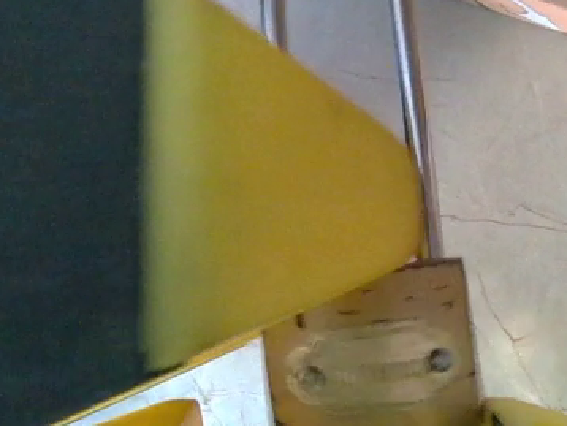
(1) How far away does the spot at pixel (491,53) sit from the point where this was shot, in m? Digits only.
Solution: 0.138
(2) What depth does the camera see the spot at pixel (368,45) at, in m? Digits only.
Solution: 0.172
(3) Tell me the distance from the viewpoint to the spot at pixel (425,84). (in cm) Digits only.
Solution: 15.2
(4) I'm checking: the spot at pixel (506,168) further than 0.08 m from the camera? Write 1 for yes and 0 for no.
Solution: 1
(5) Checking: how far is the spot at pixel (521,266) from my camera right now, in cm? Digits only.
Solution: 12.2
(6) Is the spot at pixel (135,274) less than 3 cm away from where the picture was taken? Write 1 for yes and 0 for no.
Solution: 0
